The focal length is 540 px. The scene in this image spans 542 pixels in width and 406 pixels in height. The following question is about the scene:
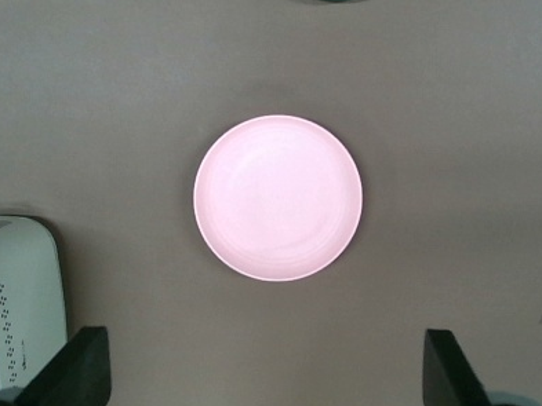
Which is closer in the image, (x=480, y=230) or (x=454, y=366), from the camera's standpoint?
(x=454, y=366)

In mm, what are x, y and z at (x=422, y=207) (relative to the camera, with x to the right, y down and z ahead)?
(188, 5, 654)

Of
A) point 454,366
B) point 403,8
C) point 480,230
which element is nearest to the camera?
point 454,366

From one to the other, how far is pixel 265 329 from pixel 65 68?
0.40m

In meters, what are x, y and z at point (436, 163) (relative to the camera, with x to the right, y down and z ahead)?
(0.203, -0.049, 0.643)

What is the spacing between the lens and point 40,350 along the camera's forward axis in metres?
0.62

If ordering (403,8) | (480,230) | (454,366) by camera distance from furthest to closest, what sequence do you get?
(480,230) > (403,8) > (454,366)

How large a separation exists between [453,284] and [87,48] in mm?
531

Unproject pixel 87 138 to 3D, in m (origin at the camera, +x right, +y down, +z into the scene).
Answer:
(-0.220, -0.079, 0.651)

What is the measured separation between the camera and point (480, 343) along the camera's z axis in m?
0.69

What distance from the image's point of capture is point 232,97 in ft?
2.09

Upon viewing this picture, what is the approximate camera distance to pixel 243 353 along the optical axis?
0.70m

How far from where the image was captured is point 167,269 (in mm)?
680

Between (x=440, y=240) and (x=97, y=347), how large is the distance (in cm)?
57.2

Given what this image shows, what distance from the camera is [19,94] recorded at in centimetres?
64.3

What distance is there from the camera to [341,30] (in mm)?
617

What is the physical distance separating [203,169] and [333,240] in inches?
6.99

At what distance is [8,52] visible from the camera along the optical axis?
634 mm

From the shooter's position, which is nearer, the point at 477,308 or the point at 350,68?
the point at 350,68

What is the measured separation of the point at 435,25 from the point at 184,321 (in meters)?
0.48

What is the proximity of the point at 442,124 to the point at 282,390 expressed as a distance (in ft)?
1.29

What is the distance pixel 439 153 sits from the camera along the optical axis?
64.0 cm

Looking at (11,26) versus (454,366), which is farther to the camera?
(11,26)
